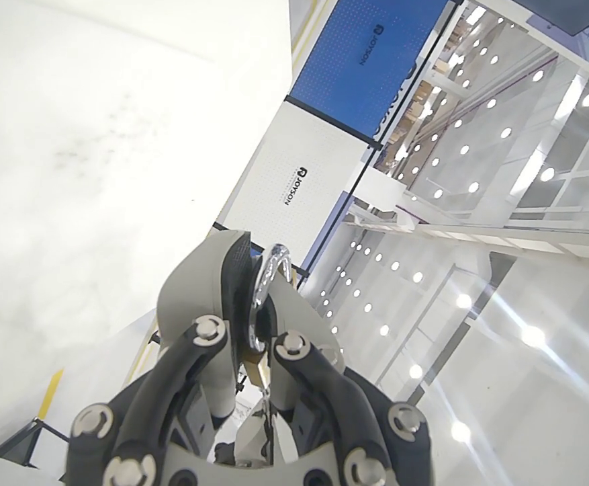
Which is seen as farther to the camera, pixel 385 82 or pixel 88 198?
pixel 385 82

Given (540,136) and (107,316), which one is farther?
(540,136)

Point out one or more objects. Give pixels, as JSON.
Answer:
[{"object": "shackle", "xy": [266, 271]}]

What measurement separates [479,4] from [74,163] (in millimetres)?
4096

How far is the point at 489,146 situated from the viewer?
8208 millimetres

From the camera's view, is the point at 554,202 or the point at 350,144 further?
the point at 554,202

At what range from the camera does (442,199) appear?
9266 mm

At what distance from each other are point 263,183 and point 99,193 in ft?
10.413

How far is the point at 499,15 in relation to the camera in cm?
315.8

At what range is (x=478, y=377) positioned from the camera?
24.666 feet

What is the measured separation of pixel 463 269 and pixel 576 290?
7.984 ft

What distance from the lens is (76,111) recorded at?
0.205 m

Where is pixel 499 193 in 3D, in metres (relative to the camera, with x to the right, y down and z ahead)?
(4.526, -1.093, 7.552)

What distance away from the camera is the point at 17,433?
1.639 m

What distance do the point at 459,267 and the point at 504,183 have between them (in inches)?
89.15

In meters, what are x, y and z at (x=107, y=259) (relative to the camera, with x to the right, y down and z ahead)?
(-0.219, 0.019, 0.355)

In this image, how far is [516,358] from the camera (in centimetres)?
698.6

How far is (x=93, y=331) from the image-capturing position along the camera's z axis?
0.427 metres
